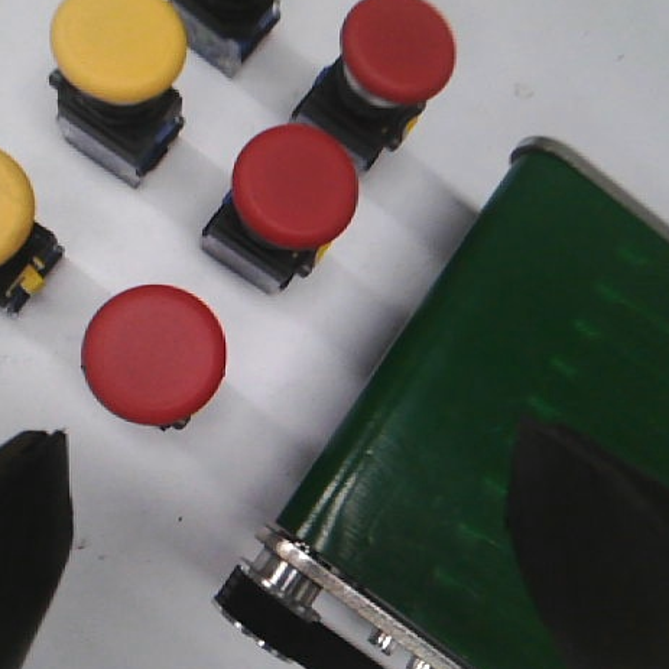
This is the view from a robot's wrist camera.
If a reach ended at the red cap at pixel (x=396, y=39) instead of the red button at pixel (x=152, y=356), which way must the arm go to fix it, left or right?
left
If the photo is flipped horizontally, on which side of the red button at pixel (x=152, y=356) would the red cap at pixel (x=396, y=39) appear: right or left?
left
